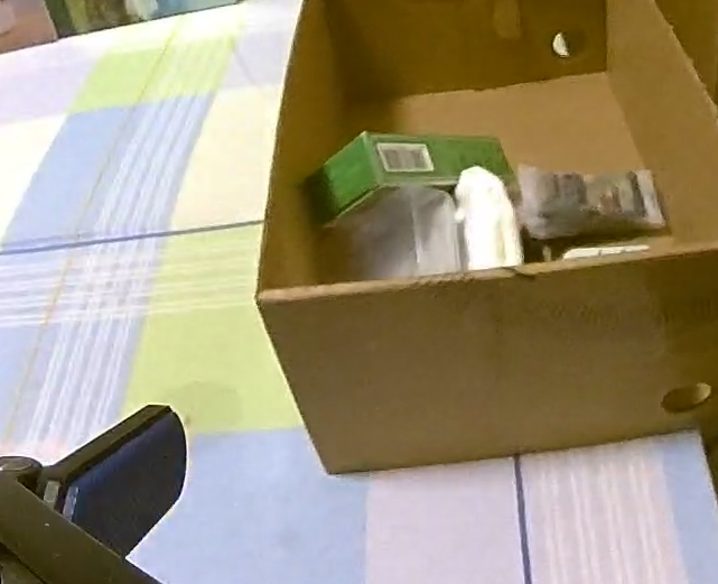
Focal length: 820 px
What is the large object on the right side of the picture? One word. Box
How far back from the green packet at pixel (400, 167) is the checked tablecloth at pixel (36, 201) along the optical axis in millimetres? 205
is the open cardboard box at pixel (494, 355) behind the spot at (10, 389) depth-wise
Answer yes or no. No
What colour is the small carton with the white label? Green
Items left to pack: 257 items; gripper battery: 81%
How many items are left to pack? 257 items
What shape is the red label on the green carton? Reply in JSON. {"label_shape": "rectangular", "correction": "the label is white and grey, not red"}
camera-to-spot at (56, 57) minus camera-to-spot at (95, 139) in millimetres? 117
